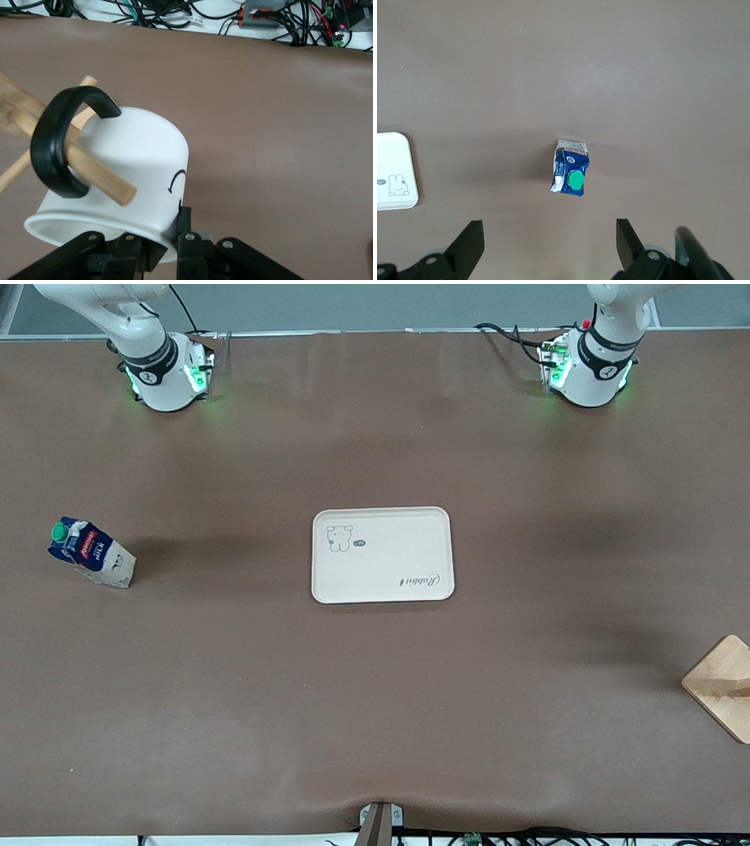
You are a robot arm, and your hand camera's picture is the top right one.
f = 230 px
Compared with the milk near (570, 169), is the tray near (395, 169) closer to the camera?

No.

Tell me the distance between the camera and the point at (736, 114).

23.7 inches.

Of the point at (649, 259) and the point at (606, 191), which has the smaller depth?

The point at (649, 259).

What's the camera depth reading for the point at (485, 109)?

23.8 inches.

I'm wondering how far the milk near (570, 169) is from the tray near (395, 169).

20.7 inches.

